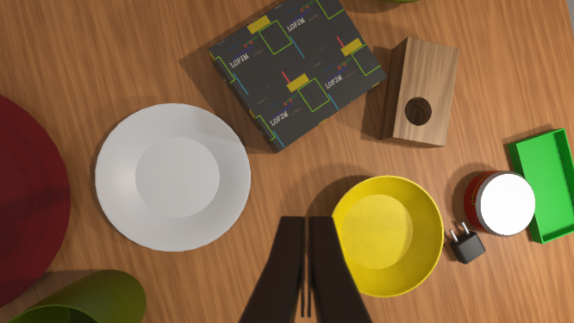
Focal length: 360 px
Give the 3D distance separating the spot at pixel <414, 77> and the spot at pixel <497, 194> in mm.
181 millimetres
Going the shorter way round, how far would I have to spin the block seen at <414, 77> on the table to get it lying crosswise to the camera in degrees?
81°
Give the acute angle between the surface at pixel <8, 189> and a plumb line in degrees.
90°
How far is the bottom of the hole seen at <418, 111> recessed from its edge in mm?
36 millimetres
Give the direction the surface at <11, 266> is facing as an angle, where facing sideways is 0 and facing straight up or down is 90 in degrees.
68°
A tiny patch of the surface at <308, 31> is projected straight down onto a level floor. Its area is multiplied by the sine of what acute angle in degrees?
90°
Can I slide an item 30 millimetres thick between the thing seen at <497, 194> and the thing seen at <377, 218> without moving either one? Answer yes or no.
Yes
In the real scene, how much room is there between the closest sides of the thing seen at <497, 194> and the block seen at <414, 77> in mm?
75 millimetres
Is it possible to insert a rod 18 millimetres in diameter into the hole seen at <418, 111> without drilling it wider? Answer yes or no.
Yes
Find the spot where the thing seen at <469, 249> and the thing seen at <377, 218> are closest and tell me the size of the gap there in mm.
35 millimetres
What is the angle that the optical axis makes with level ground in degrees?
84°
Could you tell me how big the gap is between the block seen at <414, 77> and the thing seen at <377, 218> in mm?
43 millimetres
